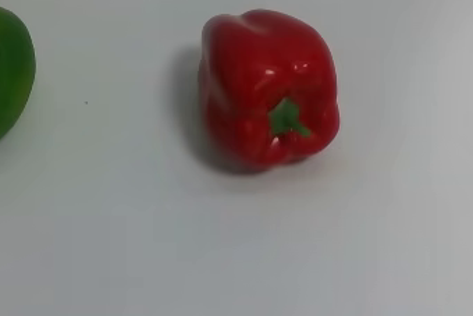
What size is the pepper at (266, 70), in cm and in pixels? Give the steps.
Actual span ~ 8.8 cm
Edge pixels: (262, 9), (273, 166)
Span in pixels = sqrt((273 - 262)**2 + (166 - 9)**2) = 157 px
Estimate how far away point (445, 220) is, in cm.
44.0
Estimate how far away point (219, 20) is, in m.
0.461
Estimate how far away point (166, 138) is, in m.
0.463
